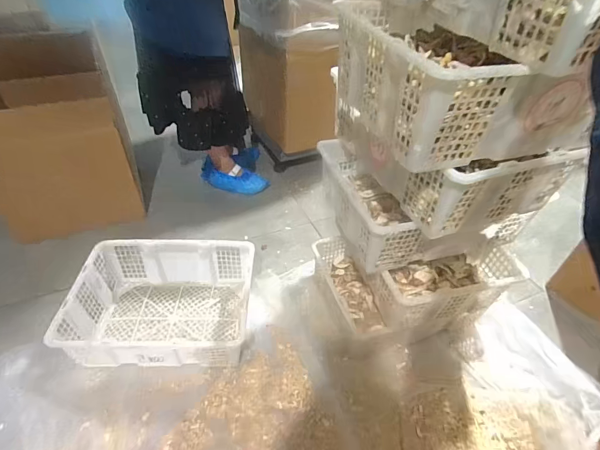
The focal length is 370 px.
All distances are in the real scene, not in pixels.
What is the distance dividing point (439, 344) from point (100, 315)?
97.4 centimetres

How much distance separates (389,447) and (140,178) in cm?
143.1

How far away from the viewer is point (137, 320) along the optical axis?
1097 mm

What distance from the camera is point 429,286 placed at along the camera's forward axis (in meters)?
0.91

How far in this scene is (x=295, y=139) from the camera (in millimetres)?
1579

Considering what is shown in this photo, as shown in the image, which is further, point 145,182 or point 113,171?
point 145,182

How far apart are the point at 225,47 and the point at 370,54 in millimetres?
824

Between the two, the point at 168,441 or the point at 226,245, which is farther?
the point at 226,245

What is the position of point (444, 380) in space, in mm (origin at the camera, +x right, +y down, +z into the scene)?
(384, 414, 982)

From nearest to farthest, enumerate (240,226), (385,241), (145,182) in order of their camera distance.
1. (385,241)
2. (240,226)
3. (145,182)

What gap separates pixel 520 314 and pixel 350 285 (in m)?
0.50

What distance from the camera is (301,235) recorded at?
1.40 metres

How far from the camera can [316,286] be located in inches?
45.68

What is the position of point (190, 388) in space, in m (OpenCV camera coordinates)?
(-0.283, 0.423, 0.950)

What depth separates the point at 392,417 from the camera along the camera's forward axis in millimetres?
885

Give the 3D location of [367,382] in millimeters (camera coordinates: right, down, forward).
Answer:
(175, 405, 949)

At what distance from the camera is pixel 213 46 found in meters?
1.23

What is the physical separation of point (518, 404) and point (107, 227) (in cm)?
139.4

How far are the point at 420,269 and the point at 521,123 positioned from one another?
465 mm

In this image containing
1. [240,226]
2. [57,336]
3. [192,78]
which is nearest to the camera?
[57,336]

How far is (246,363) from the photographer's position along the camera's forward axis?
3.277ft

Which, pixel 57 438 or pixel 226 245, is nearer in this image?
pixel 57 438

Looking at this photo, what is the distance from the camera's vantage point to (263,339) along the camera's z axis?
1057 mm
